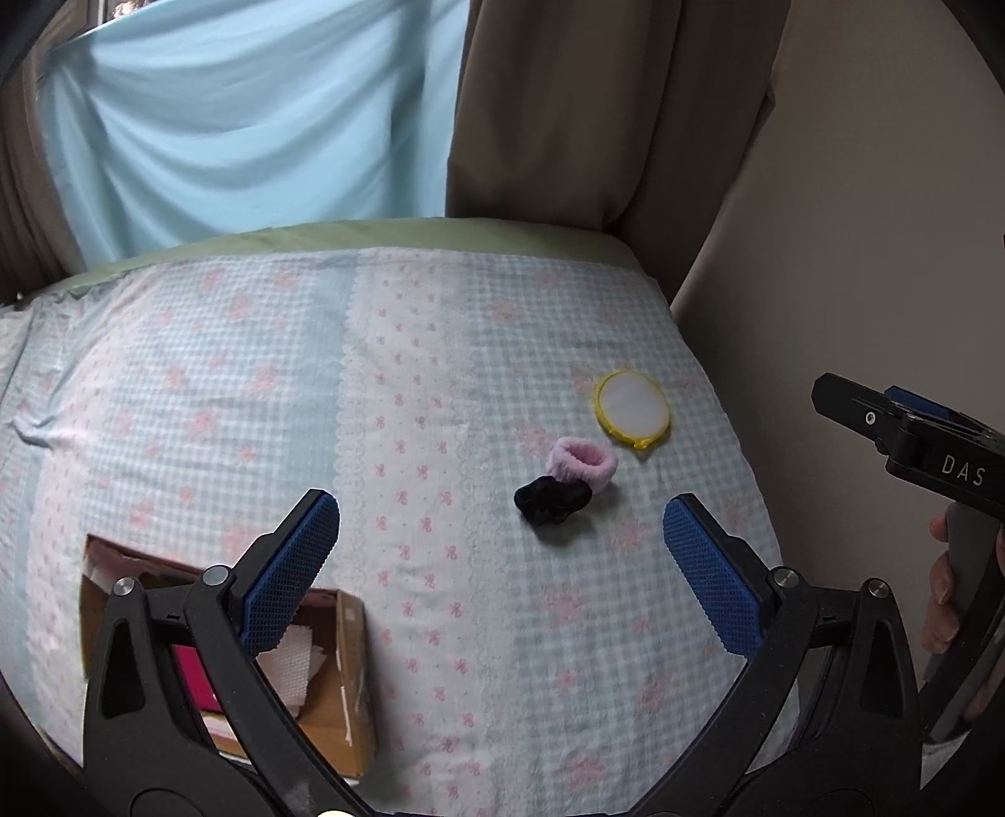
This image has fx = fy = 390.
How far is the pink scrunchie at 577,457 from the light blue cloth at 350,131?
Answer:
Roughly 84.0 centimeters.
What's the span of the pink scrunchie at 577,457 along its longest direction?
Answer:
Looks like 7.3 centimeters.
